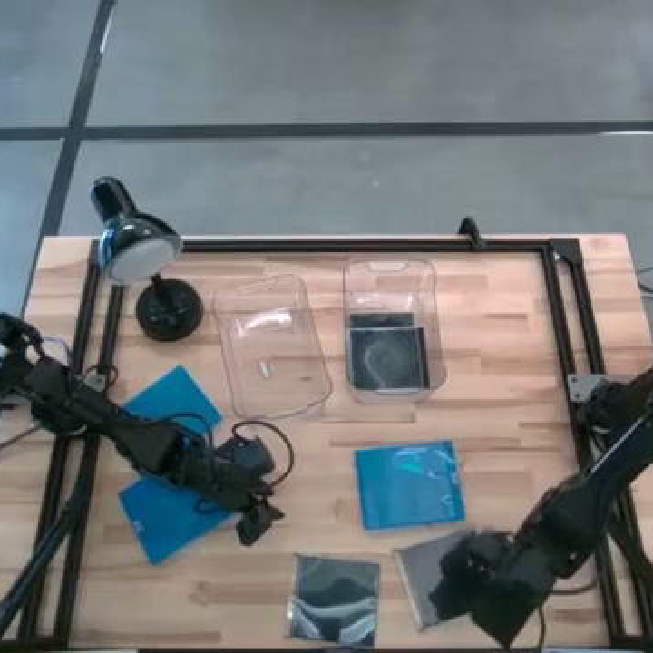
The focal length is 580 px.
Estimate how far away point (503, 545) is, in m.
0.825
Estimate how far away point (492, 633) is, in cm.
75.8
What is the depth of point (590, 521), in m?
0.684
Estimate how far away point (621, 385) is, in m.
0.887
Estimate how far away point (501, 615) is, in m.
0.763
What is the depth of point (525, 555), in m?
0.712
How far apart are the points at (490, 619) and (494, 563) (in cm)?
7.5
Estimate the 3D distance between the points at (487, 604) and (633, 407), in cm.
35.5
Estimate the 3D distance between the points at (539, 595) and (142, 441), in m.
0.528
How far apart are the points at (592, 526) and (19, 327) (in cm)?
72.3
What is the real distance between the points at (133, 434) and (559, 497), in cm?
54.0
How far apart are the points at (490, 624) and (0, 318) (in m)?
0.730
